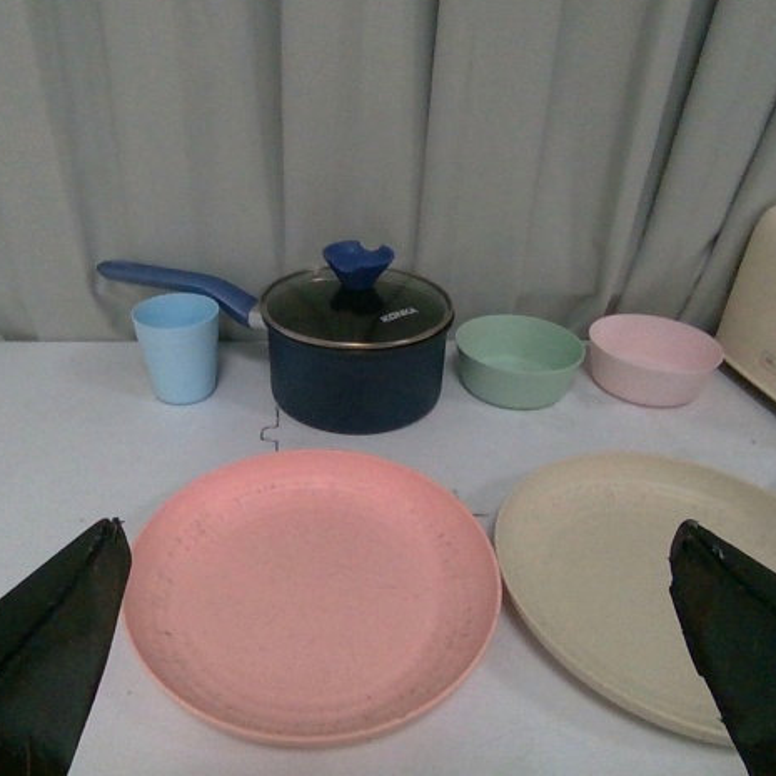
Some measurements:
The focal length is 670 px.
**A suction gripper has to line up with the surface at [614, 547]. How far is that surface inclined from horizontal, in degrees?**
about 0°

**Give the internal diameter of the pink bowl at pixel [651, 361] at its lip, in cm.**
about 10.7 cm

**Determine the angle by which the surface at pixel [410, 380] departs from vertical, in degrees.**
about 4°

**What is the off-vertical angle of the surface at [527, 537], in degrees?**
about 61°

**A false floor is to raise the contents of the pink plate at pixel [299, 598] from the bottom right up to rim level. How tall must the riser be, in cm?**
about 2.8 cm

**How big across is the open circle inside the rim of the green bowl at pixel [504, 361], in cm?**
about 10.9 cm

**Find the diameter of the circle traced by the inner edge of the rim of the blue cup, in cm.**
about 6.7 cm

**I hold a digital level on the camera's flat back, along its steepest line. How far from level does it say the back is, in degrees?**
about 58°

